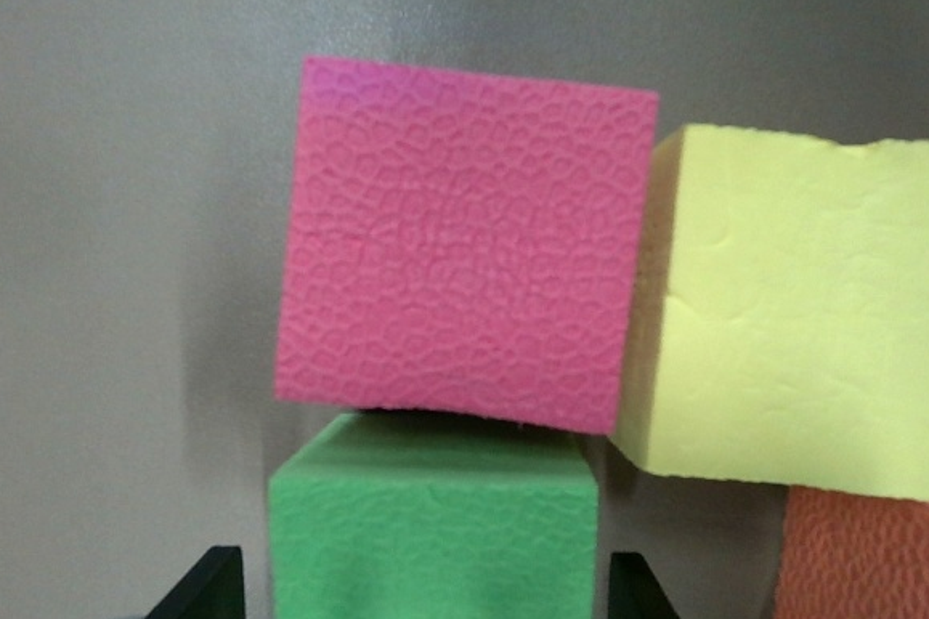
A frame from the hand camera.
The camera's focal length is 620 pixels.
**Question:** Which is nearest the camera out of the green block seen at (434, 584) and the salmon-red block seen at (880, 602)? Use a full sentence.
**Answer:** Between the green block seen at (434, 584) and the salmon-red block seen at (880, 602), the lens is nearest to the green block.

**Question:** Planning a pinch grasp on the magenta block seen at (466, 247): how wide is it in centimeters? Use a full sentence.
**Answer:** A gripper closing on the magenta block seen at (466, 247) needs an opening of about 6.0 cm.

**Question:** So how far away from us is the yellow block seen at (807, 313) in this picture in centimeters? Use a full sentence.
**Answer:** In this image, the depth of the yellow block seen at (807, 313) is roughly 10.7 cm.

